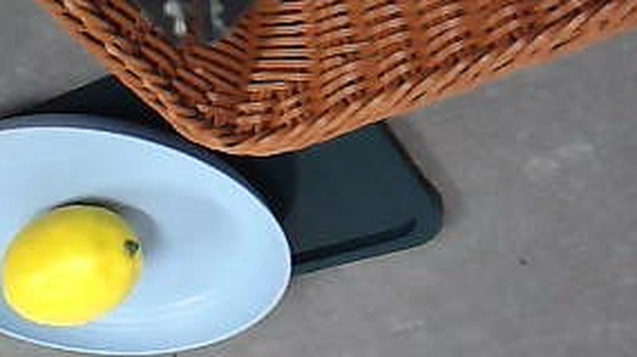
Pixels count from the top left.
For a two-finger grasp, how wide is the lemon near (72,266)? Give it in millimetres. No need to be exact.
70mm
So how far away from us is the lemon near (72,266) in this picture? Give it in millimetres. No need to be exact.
492mm
